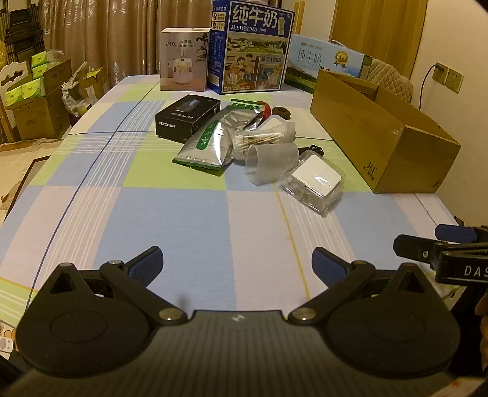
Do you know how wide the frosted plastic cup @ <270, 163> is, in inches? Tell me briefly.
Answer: The frosted plastic cup @ <270, 163> is approximately 3.0 in in width.
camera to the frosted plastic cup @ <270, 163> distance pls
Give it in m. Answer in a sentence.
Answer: The camera is separated from the frosted plastic cup @ <270, 163> by 0.304 m.
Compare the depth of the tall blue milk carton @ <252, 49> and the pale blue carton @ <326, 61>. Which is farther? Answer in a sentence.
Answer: Comparing the pale blue carton @ <326, 61> and the tall blue milk carton @ <252, 49>, the more distant object is the pale blue carton.
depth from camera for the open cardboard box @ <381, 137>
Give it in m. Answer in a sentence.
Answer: The range from the camera to the open cardboard box @ <381, 137> is 0.303 m.
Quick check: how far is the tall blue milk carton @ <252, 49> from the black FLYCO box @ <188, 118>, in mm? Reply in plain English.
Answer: Straight-line distance, the tall blue milk carton @ <252, 49> to the black FLYCO box @ <188, 118>: 336 mm.
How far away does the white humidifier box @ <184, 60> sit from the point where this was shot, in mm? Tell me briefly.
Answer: The white humidifier box @ <184, 60> sits 527 mm from the camera.
